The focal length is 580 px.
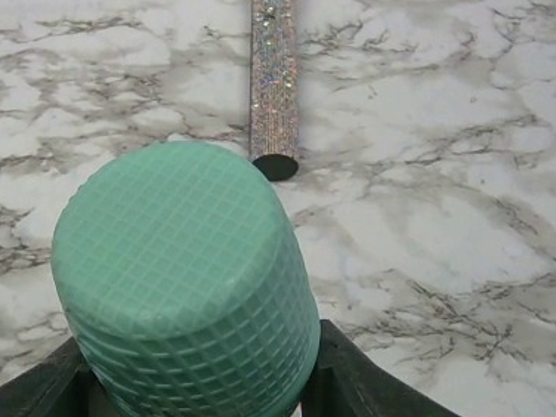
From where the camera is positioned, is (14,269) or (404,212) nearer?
(14,269)

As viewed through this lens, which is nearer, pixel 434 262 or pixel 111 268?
pixel 111 268

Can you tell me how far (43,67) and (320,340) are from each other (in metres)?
0.496

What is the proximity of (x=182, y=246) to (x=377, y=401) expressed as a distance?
0.126ft

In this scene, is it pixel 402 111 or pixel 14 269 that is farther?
pixel 402 111

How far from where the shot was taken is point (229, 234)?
8.3cm

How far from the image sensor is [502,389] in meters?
0.395

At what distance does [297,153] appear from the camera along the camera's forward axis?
1.504 feet

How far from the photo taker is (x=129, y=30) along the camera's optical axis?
1.833 feet

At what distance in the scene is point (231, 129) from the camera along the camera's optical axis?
50.1 cm

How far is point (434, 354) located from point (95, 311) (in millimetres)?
365

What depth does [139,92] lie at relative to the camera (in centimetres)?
51.9

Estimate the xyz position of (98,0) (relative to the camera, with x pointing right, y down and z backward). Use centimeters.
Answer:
(-17.8, -20.4, -57.8)

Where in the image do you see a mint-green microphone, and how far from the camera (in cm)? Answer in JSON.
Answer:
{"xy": [182, 269], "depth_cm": 7.9}

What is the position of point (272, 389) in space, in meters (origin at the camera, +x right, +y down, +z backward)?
(-0.001, 0.031, -0.097)

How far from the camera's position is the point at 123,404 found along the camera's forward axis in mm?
99

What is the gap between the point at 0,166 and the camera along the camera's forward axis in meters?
0.474

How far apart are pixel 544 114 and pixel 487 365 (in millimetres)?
238
